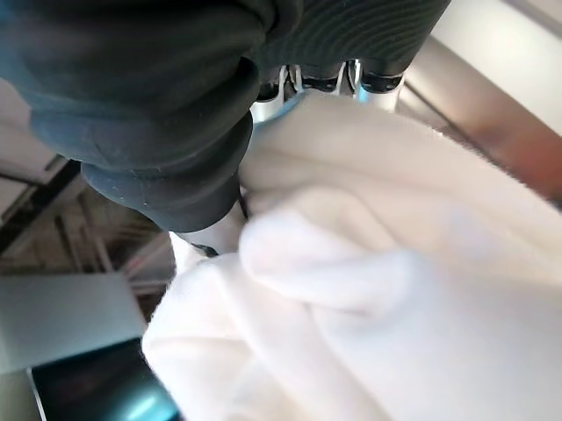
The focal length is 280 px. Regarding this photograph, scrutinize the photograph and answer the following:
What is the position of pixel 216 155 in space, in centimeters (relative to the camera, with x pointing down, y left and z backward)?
(-1.7, 1.3, -7.0)

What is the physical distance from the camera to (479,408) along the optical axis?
2.66 inches

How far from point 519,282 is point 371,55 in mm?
87

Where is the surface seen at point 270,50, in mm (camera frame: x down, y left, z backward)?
(-58, -1, -93)

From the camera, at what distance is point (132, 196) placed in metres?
0.069

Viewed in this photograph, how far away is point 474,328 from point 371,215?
0.128ft

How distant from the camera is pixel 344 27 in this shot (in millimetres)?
85

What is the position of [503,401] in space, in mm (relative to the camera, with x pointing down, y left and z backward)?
(42, -56, -66)

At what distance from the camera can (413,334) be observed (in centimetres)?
7.5

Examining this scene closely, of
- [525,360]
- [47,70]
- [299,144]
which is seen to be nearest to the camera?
[47,70]

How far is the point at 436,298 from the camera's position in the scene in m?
0.076

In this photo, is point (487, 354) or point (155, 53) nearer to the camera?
point (155, 53)

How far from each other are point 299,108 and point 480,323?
0.087 m

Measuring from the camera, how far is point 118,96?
49 millimetres

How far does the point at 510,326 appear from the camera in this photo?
7.2cm

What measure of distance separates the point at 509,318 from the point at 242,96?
0.289ft

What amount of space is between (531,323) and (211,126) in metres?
0.093

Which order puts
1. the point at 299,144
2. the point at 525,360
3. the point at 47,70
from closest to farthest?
the point at 47,70 → the point at 525,360 → the point at 299,144

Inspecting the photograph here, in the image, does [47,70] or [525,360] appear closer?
[47,70]

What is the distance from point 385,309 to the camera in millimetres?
79

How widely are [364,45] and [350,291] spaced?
0.081 metres

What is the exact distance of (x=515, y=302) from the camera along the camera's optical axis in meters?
0.075

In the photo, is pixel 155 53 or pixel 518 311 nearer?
pixel 155 53
